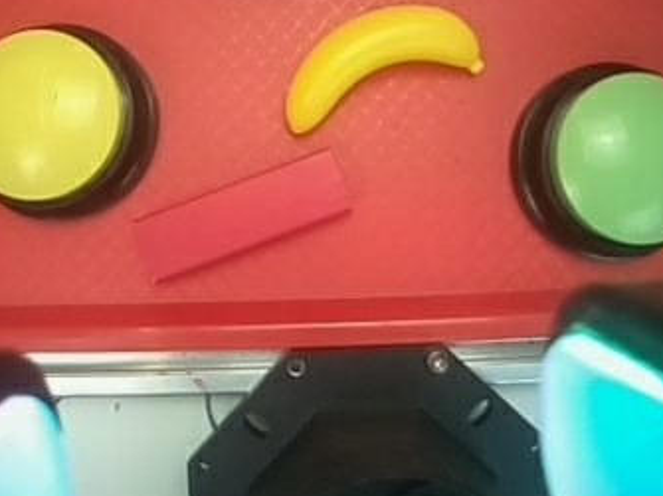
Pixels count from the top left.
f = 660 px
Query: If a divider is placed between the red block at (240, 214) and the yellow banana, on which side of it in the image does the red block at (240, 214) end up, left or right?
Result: Left
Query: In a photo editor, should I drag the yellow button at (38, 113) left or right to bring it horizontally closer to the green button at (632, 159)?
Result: Right
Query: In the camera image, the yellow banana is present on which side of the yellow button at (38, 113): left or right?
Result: Right
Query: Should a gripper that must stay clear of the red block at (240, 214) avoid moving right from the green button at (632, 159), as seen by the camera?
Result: No
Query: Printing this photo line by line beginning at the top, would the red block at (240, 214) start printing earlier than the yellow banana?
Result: No
